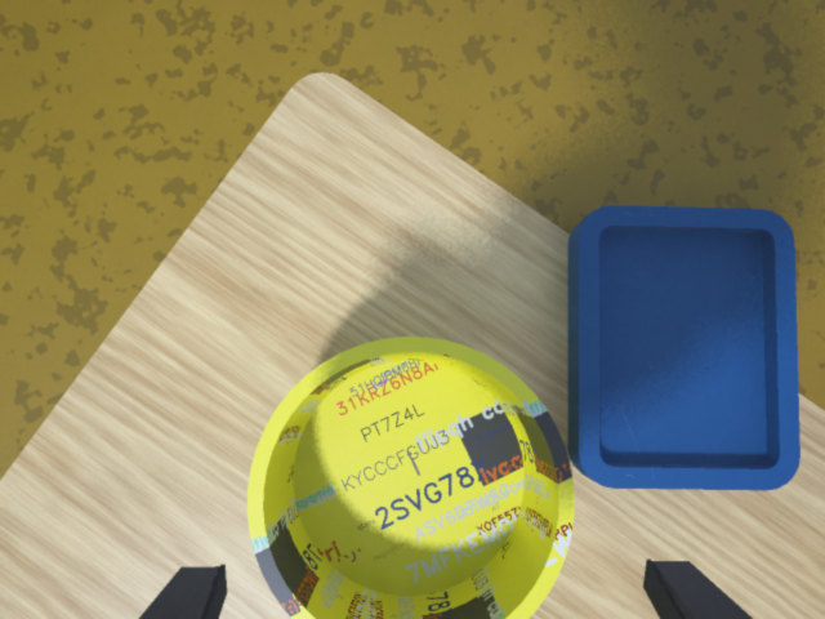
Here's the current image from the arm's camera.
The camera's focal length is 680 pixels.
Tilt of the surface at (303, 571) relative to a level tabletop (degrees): 87
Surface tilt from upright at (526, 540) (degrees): 4
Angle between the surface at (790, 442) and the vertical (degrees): 90
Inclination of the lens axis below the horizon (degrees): 85
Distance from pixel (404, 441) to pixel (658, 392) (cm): 9
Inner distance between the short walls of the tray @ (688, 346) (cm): 8
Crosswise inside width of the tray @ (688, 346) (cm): 6
